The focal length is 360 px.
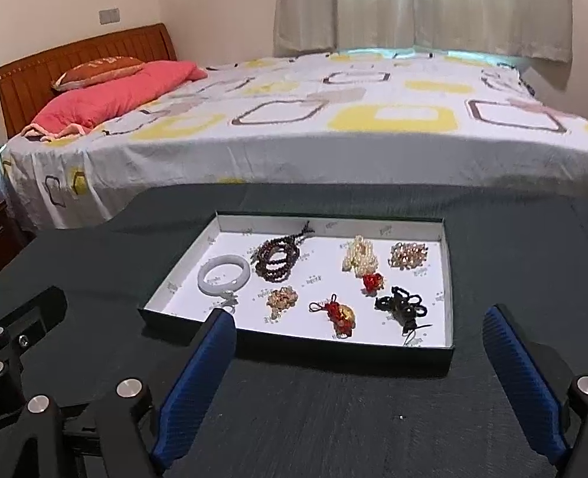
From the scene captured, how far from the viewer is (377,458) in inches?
9.37

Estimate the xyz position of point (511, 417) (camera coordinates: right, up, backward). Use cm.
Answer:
(17.1, -15.3, -23.3)

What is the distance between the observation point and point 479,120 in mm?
633

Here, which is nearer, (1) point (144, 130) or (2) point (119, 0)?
(1) point (144, 130)

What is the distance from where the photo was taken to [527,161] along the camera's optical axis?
52.9cm

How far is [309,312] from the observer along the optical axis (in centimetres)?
38.3

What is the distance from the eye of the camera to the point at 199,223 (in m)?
0.595

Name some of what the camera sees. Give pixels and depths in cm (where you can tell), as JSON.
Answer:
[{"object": "white bangle", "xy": [224, 276]}, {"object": "gold charm", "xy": [337, 315], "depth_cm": 35.6}, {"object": "shallow white-lined tray", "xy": [296, 354], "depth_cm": 32.6}]

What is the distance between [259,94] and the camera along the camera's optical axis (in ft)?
3.665

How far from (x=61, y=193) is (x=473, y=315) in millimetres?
1163

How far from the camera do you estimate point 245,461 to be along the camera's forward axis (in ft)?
0.828

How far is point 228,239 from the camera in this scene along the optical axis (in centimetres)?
52.5

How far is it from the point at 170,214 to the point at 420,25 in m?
1.664

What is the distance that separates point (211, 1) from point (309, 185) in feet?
6.425

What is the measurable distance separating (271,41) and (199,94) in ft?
2.999

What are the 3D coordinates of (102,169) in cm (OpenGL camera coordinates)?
(-53.6, 17.8, -88.7)

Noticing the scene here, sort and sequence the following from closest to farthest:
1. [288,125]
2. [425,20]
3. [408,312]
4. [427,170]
[408,312], [427,170], [288,125], [425,20]

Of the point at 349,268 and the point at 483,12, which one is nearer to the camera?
the point at 349,268
